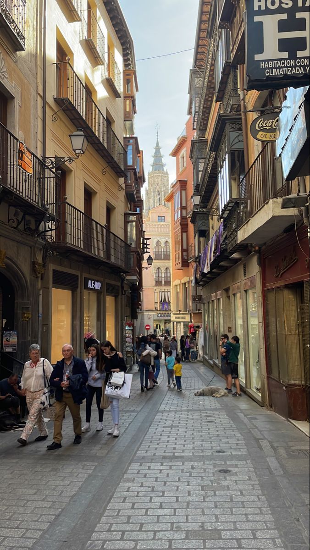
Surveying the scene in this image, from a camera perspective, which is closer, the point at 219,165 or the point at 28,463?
the point at 28,463

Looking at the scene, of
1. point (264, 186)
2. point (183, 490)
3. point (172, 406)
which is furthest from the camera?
point (172, 406)

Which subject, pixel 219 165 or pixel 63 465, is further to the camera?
pixel 219 165

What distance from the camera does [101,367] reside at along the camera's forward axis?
28.3 ft

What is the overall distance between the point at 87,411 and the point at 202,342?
19299 mm

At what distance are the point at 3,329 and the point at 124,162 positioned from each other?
13014 mm

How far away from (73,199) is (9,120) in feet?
15.6

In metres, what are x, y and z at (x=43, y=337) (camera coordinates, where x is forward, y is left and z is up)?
(12.23, 3.03, -1.69)

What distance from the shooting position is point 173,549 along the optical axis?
394 cm

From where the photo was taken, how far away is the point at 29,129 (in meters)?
11.6

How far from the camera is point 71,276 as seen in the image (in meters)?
14.5

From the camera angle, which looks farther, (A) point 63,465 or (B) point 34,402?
(B) point 34,402

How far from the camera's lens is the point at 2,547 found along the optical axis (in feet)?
13.4

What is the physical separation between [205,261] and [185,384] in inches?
237

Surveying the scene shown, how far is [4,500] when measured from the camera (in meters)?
5.17

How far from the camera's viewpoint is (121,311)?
22.7 m

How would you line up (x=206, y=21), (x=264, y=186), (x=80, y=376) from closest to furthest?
(x=80, y=376), (x=264, y=186), (x=206, y=21)

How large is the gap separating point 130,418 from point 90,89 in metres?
13.5

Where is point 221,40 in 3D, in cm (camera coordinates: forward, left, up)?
(1459, -215, 763)

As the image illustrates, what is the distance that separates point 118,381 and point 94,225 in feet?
29.5

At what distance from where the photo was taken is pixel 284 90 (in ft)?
27.8

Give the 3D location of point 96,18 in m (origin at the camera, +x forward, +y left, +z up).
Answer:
(18.56, 2.41, 10.59)

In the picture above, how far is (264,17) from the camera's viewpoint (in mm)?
4465
